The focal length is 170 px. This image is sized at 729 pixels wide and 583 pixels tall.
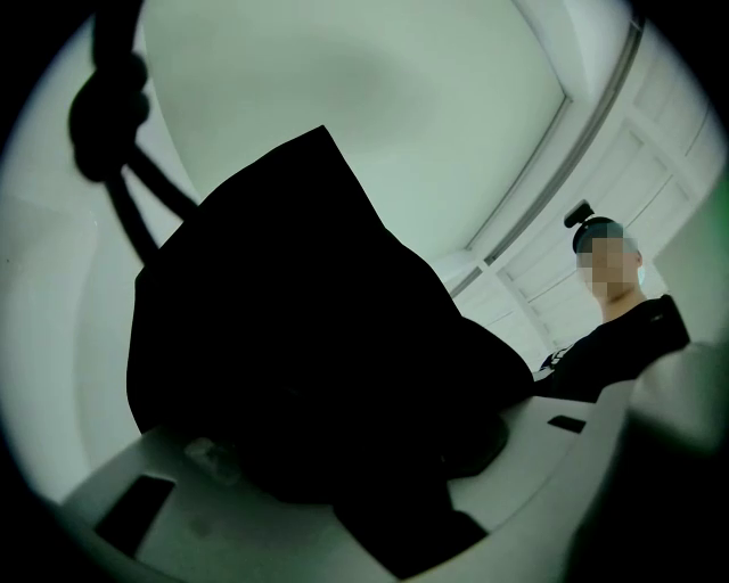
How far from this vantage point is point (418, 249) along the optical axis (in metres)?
1.101

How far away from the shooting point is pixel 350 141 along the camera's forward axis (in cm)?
34.4

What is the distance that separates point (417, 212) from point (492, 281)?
4.688 ft

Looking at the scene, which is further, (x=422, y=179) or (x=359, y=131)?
(x=422, y=179)

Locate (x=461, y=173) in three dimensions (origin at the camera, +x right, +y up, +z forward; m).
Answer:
(0.442, 0.539, 0.639)

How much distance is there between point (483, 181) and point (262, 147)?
1068 millimetres

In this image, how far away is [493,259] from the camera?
1545 mm

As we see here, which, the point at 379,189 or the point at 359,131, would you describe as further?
the point at 379,189

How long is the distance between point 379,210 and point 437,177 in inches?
11.40

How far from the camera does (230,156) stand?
23.7cm

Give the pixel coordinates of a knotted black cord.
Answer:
[107,103]

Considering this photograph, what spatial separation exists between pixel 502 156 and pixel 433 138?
2.008 feet

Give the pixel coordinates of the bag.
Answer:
(308, 330)

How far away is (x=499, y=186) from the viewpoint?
0.886 meters

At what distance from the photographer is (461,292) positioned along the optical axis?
6.902 feet

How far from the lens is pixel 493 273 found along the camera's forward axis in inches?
60.87

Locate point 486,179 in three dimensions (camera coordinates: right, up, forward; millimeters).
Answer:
(694, 638, 761)

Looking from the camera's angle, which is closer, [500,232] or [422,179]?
[422,179]

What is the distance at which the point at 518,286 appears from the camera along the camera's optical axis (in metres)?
1.475
